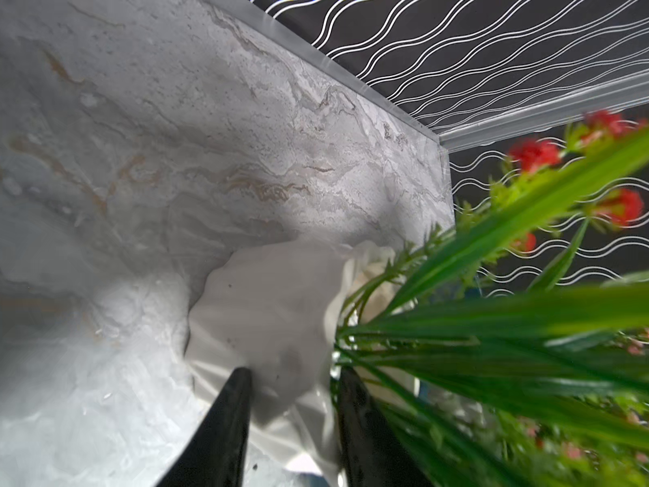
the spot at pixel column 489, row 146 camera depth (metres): 0.564
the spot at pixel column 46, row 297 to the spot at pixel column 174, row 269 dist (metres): 0.045
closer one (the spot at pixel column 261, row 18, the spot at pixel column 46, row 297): spot at pixel column 46, row 297
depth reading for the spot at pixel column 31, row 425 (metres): 0.081
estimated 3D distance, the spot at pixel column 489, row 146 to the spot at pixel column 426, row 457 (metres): 0.607
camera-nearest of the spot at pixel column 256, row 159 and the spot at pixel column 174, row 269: spot at pixel column 174, row 269
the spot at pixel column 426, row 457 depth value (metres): 0.087
